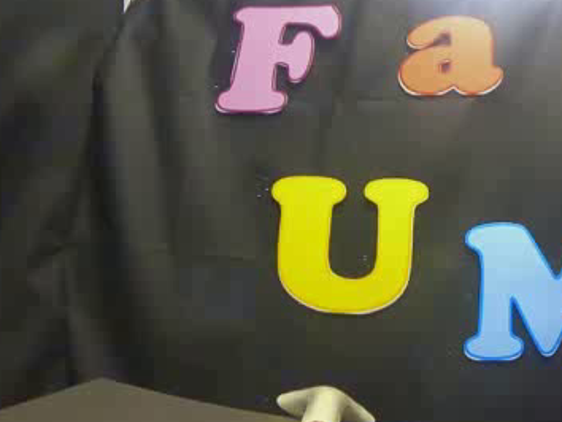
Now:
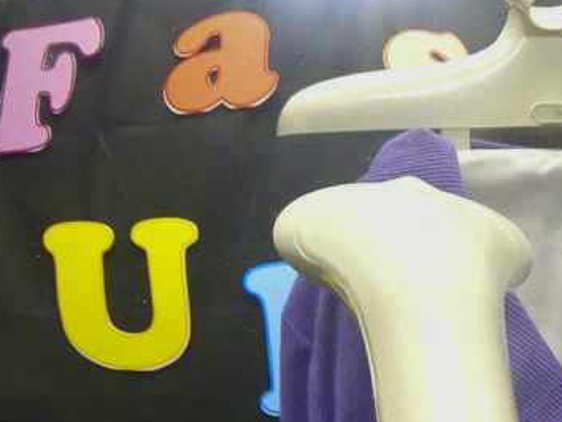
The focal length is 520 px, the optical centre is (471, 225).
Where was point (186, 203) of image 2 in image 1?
[416, 169]
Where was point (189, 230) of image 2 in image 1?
[421, 191]
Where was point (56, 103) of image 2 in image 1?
[294, 74]
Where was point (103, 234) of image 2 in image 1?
[336, 188]
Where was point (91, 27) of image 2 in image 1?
[328, 13]
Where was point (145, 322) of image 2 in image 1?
[365, 269]
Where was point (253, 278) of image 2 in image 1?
[475, 235]
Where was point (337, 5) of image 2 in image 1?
[546, 18]
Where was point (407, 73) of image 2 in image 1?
out of view
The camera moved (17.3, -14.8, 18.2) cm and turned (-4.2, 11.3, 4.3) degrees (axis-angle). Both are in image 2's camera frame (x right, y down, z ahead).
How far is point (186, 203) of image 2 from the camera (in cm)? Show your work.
In image 1: (416, 169)
Lens distortion: too large to triangulate
Depth ≈ 80.4 cm
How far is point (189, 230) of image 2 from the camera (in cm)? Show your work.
In image 1: (421, 191)
Lens distortion: too large to triangulate
Depth ≈ 80.4 cm
